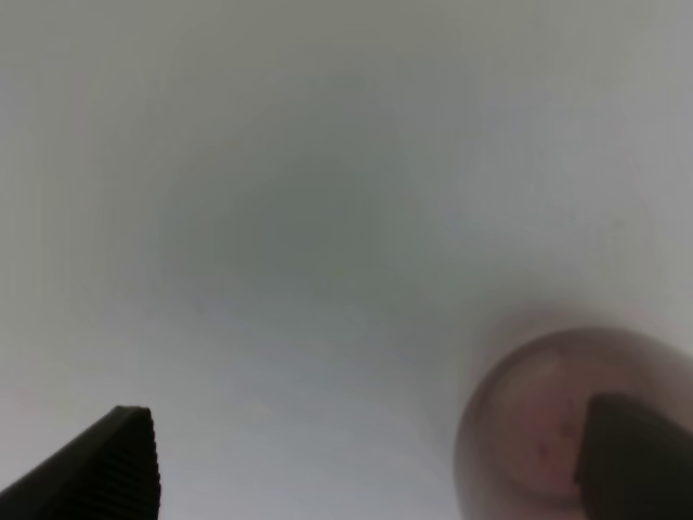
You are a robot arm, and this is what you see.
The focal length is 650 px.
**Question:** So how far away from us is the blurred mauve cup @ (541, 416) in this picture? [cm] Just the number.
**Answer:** 16.8

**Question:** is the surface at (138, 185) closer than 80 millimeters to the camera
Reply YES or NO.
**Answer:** NO

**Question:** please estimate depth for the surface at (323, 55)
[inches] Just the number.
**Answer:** 5.9

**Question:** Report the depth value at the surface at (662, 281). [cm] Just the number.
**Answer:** 16.2

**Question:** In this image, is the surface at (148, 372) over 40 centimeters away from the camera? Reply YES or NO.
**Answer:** NO

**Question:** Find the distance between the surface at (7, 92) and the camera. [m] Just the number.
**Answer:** 0.151

